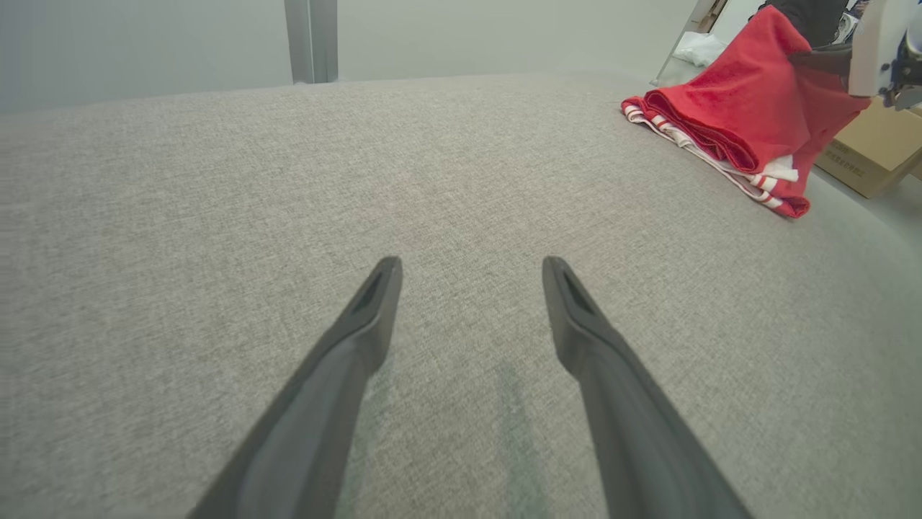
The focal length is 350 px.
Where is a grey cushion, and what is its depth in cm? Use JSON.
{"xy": [209, 210], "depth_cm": 15.5}
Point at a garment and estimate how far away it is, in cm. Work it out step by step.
Pixel: (760, 110)
Endpoints: (711, 163), (794, 28)
Size in pixels = sqrt((794 - 711)**2 + (163 - 28)**2) = 158 px
Real size ~ 13.0 cm
Distance from the camera = focal length * real size / size in pixels = 350 * 13.0 / 158 = 28.8 cm
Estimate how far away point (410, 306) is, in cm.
14.2
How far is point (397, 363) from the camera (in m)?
0.12
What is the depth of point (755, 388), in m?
0.16
